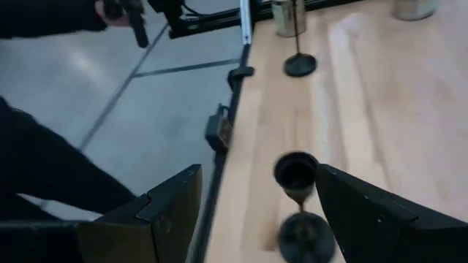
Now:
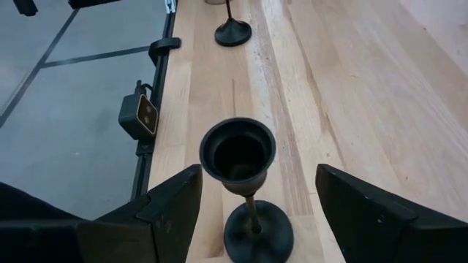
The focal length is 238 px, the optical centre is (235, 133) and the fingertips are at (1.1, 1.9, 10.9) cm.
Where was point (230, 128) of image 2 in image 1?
[293, 157]
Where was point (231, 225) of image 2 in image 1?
[284, 228]
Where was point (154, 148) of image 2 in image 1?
[226, 159]
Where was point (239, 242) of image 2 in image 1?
[290, 242]
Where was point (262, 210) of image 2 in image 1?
[311, 220]
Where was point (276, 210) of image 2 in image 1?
[322, 221]
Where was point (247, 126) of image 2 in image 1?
[305, 156]
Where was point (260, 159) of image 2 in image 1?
[311, 178]
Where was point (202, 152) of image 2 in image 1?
[274, 170]
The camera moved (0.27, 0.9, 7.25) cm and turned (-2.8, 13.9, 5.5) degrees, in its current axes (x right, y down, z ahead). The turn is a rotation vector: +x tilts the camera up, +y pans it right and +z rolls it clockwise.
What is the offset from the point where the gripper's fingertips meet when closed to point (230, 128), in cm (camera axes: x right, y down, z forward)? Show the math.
Same point in image 1: (293, 157)
Lens distortion: small
With the camera's turn undone = (293, 157) rotated by (2.8, -13.9, -5.5) degrees = (236, 142)
Shift in y = 142 - 128 = 14 px
Pixels from centre = 142 - 133 = 9 px
Depth = (focal length * move down - pixels from centre * move ahead) / shift = (238 * 0.9 - 9 * 7.25) / 14 = (214.2 - 65.25) / 14 = 148.95 / 14 = 10.6 cm
Right of the camera = (x - centre x) * depth / focal length = (230 - 235) * 10.6 / 238 = -0.2 cm
Down from the camera = (y - centre y) * depth / focal length = (128 - 133) * 10.6 / 238 = -0.2 cm
Offset = (right, down, depth) - fingertips = (-0.2, -0.2, 10.6) - (1.1, 1.9, 10.9) = (-1.3, -2.1, -0.3) cm
Between the fingers? no
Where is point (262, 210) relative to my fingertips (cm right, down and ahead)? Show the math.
Same point in image 1: (311, 220)
Lens distortion: small
With the camera's turn undone = (311, 220) rotated by (2.8, -13.9, -5.5) degrees = (257, 199)
Shift in y = 199 - 210 = -11 px
Pixels from centre = 199 - 133 = 66 px
Depth = (focal length * move down - pixels from centre * move ahead) / shift = (238 * 0.9 - 66 * 7.25) / (-11) = (214.2 - 478.5) / (-11) = -264.3 / (-11) = 24.0 cm
Right of the camera ~ 2.8 cm
Down from the camera ~ 7.9 cm
Offset = (right, down, depth) - fingertips = (2.8, 7.9, 24.0) - (1.1, 1.9, 10.9) = (1.7, 6.0, 13.1) cm
Between the fingers? no
